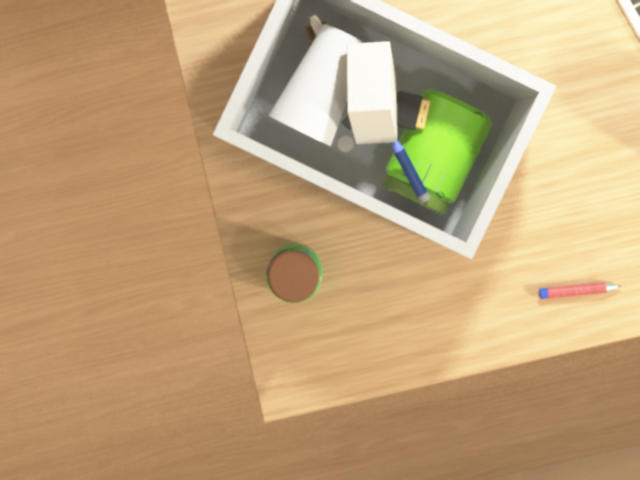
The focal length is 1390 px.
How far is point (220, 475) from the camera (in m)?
2.576
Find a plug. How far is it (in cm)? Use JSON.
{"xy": [411, 110], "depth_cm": 152.4}
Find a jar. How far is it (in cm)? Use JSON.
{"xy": [294, 273], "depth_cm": 150.9}
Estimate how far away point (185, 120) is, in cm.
254.1
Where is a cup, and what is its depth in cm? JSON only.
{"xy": [318, 87], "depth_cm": 146.7}
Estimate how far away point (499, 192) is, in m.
1.446
